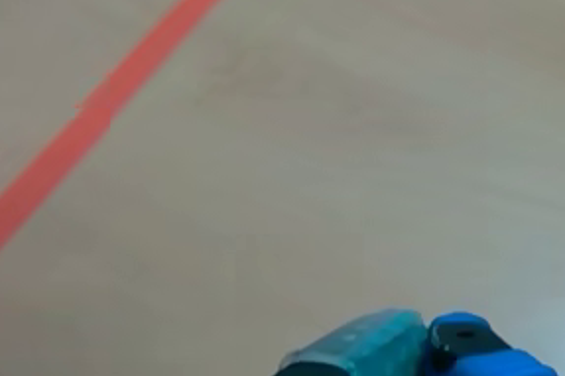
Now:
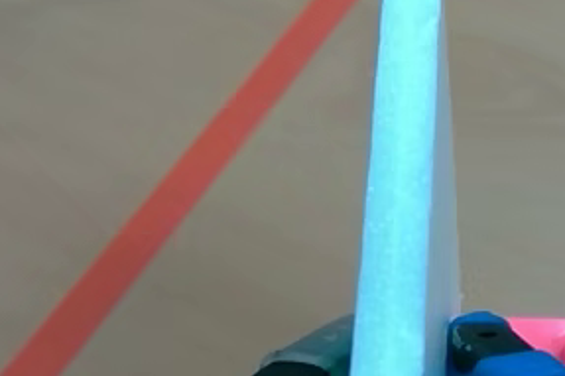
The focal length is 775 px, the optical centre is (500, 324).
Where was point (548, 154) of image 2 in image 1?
[354, 143]
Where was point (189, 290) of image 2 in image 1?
[68, 237]
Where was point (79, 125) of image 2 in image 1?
out of view
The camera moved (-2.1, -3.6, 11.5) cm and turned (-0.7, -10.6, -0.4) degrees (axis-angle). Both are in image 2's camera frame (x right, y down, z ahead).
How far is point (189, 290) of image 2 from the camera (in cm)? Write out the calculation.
Match in image 1: (68, 237)
Lens distortion: too large to triangulate
Estimated depth ≈ 29.5 cm
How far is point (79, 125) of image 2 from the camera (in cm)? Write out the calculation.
Match in image 1: out of view, so can't triangulate
Estimated depth ≈ 33.7 cm
